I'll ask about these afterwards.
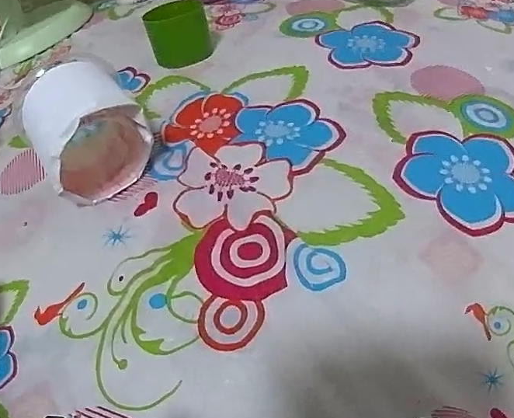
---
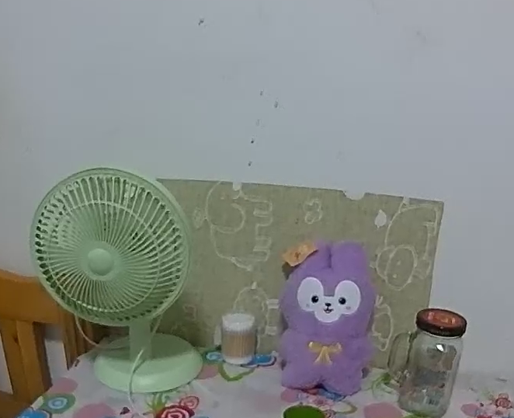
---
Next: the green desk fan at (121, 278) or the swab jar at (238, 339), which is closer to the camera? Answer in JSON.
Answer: {"value": "green desk fan"}
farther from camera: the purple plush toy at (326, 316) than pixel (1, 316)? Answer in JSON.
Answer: {"value": false}
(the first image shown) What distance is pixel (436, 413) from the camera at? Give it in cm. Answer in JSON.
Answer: {"value_cm": 15.5}
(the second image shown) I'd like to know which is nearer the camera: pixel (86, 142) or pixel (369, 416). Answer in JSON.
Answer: {"value": "pixel (369, 416)"}
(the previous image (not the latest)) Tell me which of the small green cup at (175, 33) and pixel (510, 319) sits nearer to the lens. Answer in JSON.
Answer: {"value": "pixel (510, 319)"}
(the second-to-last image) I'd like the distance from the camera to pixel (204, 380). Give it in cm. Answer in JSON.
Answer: {"value_cm": 18.1}
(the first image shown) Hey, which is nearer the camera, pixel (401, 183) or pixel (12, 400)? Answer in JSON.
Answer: {"value": "pixel (12, 400)"}
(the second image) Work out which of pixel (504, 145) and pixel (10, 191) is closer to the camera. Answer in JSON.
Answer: {"value": "pixel (504, 145)"}
